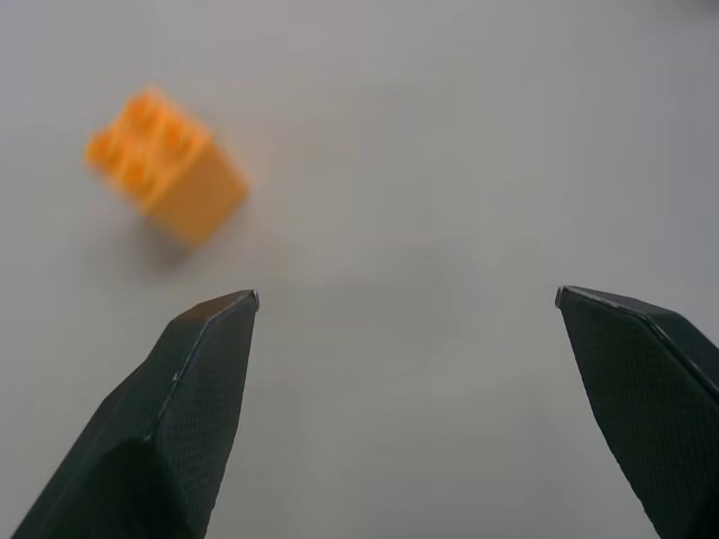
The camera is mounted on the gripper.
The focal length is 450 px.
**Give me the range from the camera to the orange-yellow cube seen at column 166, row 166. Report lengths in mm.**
Estimated at 144 mm.

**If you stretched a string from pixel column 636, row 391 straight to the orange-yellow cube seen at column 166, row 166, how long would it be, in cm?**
14.0 cm or so.

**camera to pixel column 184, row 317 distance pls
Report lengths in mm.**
Somewhere near 77 mm.

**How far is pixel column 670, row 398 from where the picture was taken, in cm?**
Around 6.5 cm.

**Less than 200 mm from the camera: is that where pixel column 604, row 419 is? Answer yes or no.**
yes

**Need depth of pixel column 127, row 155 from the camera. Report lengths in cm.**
14.3 cm.

